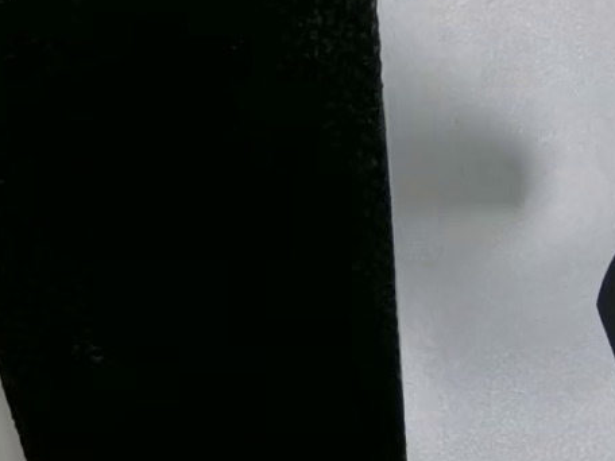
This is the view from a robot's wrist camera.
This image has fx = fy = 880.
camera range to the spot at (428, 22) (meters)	0.137
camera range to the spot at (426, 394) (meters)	0.162
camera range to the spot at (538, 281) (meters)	0.156
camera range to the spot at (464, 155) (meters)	0.146
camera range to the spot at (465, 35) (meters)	0.139
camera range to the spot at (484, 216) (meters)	0.150
